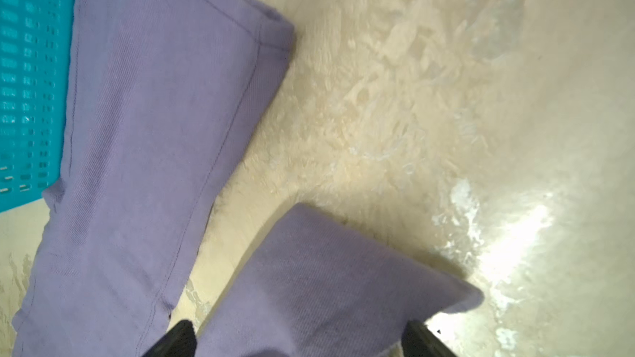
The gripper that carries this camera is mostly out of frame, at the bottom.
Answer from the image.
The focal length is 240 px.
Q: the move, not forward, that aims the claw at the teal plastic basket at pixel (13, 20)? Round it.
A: 22 centimetres left and 12 centimetres up to line up with the teal plastic basket.
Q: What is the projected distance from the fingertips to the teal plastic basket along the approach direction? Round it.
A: I'd say 16 centimetres.
